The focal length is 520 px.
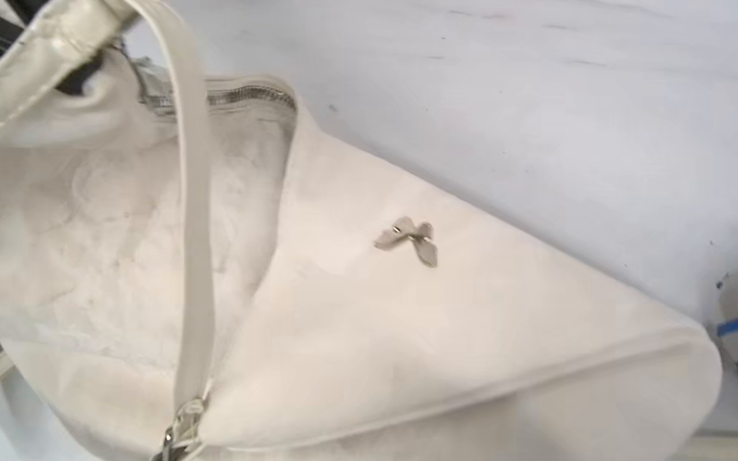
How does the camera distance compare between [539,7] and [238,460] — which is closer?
[238,460]

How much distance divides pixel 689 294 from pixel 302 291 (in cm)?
24.1

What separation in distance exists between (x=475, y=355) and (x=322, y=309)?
64mm

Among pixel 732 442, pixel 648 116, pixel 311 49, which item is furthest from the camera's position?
pixel 311 49

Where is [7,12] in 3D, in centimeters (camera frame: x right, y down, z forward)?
(-9.4, -5.3, 12.7)

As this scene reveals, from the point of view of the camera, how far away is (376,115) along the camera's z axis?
378mm

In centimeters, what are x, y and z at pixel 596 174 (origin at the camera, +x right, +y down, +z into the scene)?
(15.2, -3.6, 35.1)

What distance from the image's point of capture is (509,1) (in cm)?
43.1

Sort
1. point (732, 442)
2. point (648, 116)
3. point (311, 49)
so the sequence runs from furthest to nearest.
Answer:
point (311, 49), point (648, 116), point (732, 442)

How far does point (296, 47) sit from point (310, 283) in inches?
10.48

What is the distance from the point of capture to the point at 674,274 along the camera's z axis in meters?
0.319

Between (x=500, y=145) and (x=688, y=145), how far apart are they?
0.127 metres

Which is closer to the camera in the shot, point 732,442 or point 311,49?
point 732,442

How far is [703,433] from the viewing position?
0.916 ft

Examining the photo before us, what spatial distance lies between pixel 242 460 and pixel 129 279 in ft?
0.255

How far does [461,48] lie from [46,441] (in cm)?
36.9

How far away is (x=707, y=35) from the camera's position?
409mm

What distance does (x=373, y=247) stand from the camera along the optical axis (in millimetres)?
211

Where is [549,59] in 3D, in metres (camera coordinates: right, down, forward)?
(0.139, -0.125, 0.401)

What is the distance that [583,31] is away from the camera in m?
0.414

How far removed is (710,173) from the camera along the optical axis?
0.350 m

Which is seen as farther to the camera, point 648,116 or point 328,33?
point 328,33

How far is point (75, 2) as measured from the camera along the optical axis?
11.4cm
